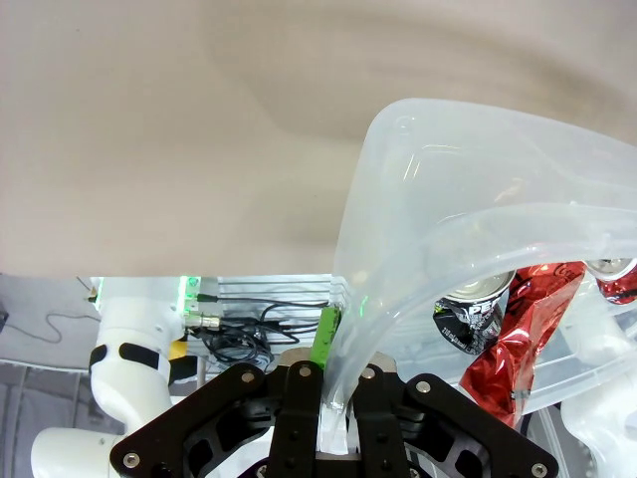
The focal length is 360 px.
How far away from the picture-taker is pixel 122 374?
389 mm

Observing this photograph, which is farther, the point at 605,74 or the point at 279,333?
the point at 279,333

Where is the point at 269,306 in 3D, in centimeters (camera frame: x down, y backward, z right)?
(11.6, -66.7, -9.3)

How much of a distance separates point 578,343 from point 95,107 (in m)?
0.795

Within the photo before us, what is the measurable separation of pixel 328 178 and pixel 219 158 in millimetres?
93

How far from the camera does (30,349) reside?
219.1cm

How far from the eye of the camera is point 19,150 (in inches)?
8.99

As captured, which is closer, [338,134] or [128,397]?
[338,134]

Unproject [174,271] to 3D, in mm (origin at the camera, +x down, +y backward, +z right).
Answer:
(29, -367, -155)

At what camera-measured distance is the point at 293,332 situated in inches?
29.35

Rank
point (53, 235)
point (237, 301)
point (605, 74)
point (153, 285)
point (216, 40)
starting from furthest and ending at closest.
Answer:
point (237, 301) > point (153, 285) > point (53, 235) > point (605, 74) > point (216, 40)

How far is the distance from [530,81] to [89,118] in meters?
0.355

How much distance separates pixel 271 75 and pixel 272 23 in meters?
0.038

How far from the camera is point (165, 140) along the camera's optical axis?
0.834 feet

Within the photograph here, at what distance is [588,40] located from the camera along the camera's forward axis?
210 millimetres

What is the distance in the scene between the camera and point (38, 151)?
23.5 cm

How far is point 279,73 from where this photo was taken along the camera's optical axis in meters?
0.229
